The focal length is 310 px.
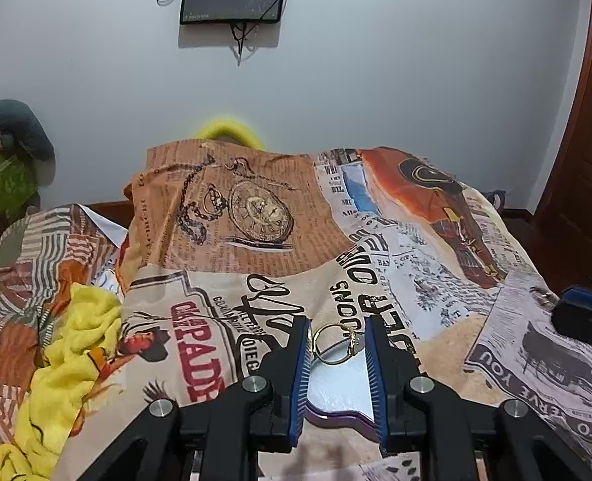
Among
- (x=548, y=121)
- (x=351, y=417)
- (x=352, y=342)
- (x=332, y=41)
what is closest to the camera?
(x=351, y=417)

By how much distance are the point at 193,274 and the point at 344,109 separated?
3.728 feet

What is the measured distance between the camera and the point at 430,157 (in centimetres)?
151.1

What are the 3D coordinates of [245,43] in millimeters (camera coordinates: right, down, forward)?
(-233, -798, 1073)

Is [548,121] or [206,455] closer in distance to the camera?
[206,455]

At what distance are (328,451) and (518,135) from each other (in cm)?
202.9

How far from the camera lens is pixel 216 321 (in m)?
0.322

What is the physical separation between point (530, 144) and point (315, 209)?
1819mm

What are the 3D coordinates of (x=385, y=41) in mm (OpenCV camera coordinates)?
(365, -889, 1130)

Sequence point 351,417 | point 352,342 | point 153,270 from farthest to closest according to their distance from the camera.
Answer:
point 153,270 > point 352,342 > point 351,417

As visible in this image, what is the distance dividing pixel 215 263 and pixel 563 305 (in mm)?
436

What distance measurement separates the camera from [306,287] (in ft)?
1.380

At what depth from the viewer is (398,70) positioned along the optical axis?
1.219 m

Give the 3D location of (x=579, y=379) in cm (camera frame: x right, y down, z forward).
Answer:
(31.2, 15.9, 21.1)

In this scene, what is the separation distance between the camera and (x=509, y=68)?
1.225m

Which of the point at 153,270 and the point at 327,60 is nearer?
the point at 153,270

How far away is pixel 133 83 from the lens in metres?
1.067

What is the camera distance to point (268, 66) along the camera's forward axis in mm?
1147

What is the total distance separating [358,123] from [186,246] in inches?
45.14

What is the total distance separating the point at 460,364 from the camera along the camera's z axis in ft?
0.806

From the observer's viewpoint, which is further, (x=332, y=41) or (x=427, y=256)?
(x=332, y=41)

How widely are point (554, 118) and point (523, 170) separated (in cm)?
46.4

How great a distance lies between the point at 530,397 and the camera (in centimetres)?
20.1
